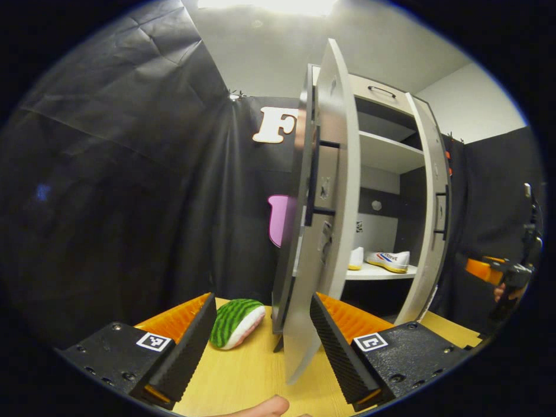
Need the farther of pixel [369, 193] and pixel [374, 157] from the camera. pixel [369, 193]
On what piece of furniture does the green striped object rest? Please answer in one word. Table
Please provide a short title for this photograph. Gripper facing an open cabinet
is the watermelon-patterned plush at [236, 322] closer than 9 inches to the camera no
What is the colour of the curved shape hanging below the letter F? Pinkish purple
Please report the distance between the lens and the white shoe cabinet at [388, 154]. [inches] around 22.0 inches
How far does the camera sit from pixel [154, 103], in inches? around 14.4 inches
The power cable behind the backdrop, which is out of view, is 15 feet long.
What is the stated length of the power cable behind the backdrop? The power cable is 15 feet long.
